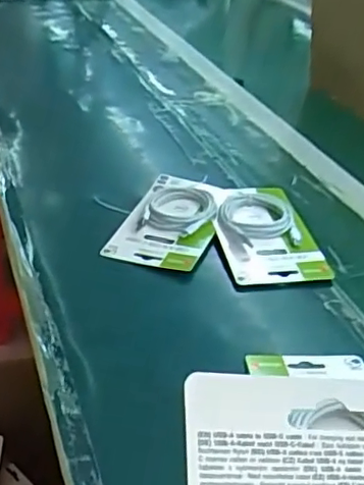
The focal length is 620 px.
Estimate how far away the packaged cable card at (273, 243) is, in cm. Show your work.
Endpoints: (227, 190), (333, 278)
True span ≈ 14.8 cm
Apparent span = √((333 − 227)² + (278 − 190)²) = 138 px
Distance = focal length × true span ÷ apparent span = 620 × 14.8 ÷ 138 = 66.5 cm
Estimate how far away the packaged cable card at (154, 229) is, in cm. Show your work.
Endpoints: (100, 254), (222, 190)
True span ≈ 15.3 cm
Apparent span = √((222 − 100)² + (254 − 190)²) = 138 px
Distance = focal length × true span ÷ apparent span = 620 × 15.3 ÷ 138 = 68.7 cm
